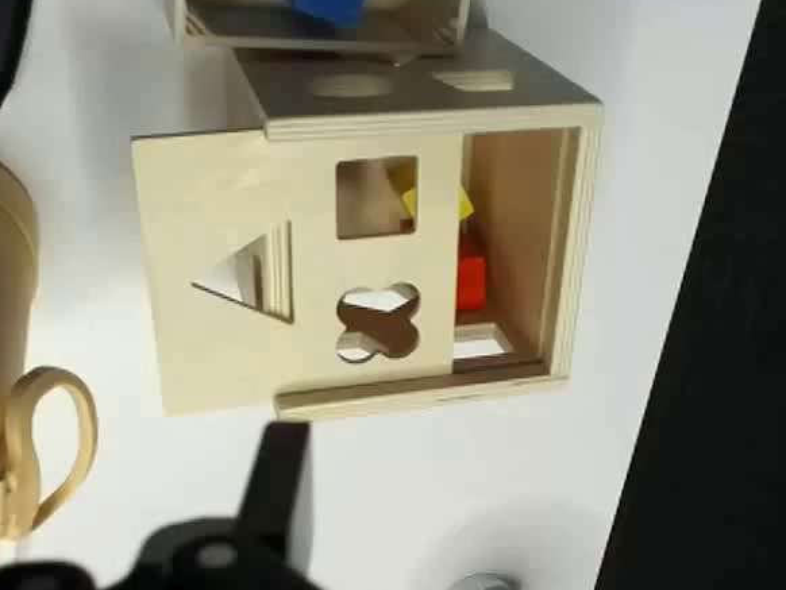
[request] After spinning the image a full circle, would the box near (273, 265) lie left or right of centre? Return JSON.
[reply] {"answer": "left"}
[request] Should the operator aim the camera further left or right to frame the box near (273, 265) in the middle? Return JSON.
[reply] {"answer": "left"}
